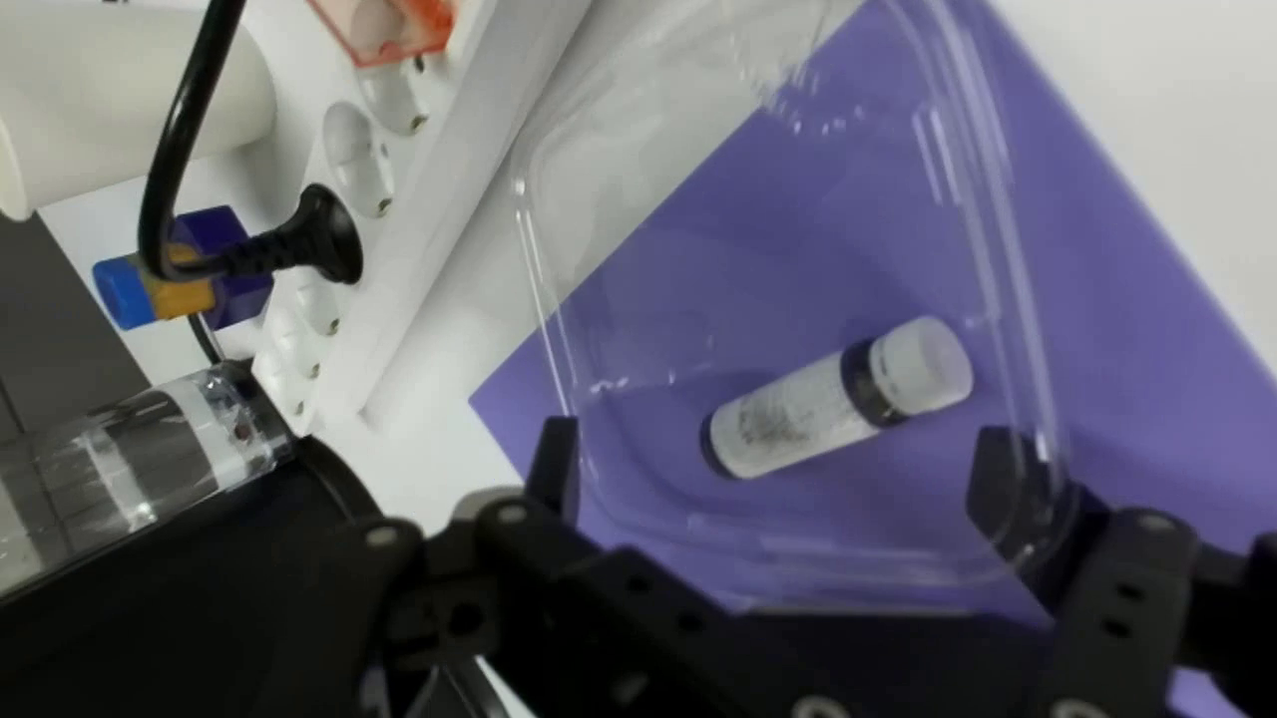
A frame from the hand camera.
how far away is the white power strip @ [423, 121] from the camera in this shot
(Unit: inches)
Looks like 9.0 inches.

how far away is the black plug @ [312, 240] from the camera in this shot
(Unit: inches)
Looks like 10.7 inches.

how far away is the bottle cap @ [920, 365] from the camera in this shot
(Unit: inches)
Looks like 6.8 inches.

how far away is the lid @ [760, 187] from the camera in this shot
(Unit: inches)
Looks like 8.1 inches.

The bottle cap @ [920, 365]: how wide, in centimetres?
Around 2.3 centimetres across.

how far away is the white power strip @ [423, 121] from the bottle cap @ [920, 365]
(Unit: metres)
That's roughly 0.164 metres.

